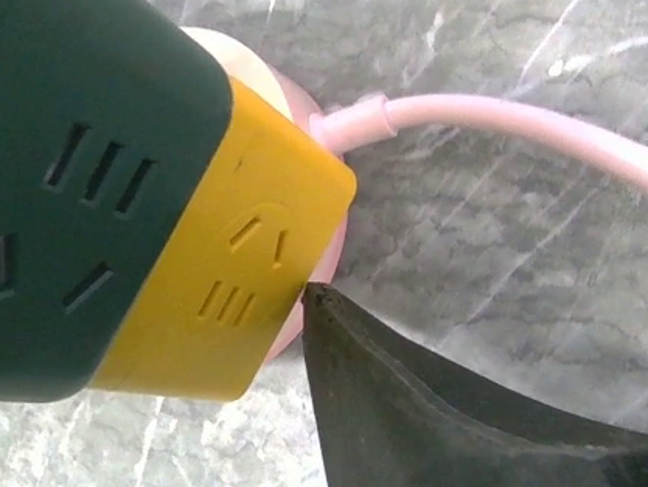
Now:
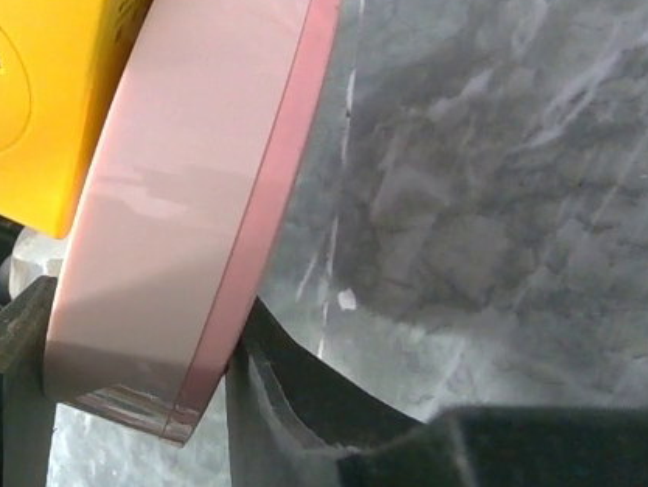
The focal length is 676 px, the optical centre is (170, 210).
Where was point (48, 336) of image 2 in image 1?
moved
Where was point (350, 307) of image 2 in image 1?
hidden
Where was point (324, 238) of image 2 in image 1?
hidden
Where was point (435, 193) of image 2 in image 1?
hidden
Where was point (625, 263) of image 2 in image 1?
[460, 257]
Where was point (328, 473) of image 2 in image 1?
on the gripper
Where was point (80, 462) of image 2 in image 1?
out of view
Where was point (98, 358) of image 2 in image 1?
moved
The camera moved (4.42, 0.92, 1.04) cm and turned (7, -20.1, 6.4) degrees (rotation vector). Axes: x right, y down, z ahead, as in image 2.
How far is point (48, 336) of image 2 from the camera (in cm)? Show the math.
Match in image 1: it moved, so can't triangulate
Depth by eye ≈ 10.9 cm
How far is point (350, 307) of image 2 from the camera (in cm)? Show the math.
Match in image 1: hidden, so can't triangulate
Depth by eye ≈ 18.0 cm
